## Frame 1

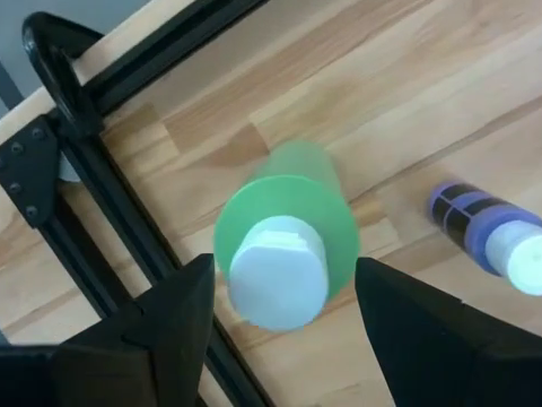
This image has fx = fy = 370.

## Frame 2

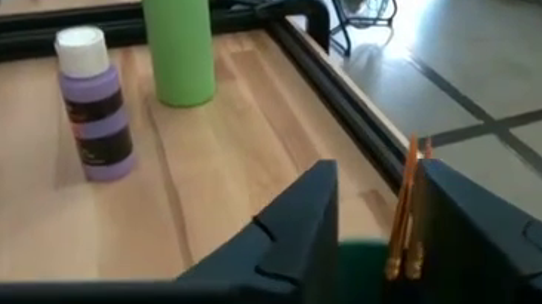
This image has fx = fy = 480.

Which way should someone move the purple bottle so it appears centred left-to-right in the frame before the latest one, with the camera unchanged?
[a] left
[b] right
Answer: a
